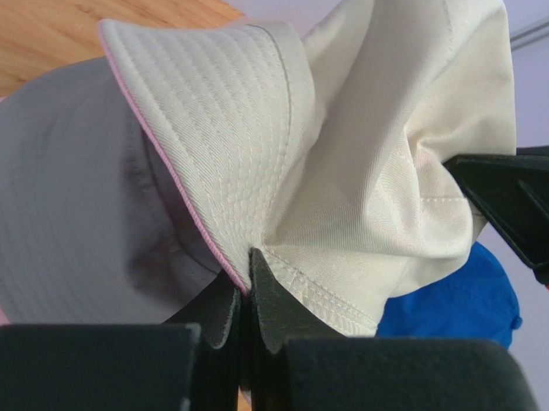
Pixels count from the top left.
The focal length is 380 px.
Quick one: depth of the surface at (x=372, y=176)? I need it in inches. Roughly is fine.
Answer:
6 inches
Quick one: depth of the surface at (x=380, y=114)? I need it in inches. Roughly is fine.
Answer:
6 inches
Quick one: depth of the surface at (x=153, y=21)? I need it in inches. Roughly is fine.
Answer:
18 inches
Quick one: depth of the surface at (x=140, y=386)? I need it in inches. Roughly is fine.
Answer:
1 inch
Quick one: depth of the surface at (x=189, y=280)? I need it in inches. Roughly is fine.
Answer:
6 inches
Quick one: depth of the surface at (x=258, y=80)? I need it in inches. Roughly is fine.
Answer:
5 inches
